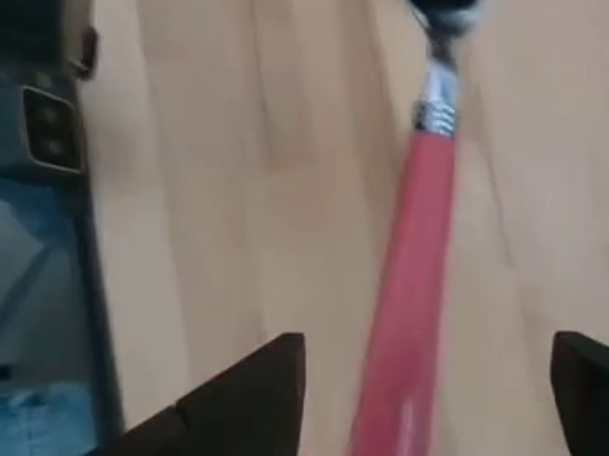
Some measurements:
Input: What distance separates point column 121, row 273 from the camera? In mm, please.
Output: approx. 354 mm
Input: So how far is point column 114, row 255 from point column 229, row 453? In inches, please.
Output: approx. 12.1 in
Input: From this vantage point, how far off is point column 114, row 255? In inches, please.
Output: approx. 14.0 in
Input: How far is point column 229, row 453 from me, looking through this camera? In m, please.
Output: approx. 0.067 m
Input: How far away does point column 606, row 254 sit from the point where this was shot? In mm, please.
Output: approx. 285 mm
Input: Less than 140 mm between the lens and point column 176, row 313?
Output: no
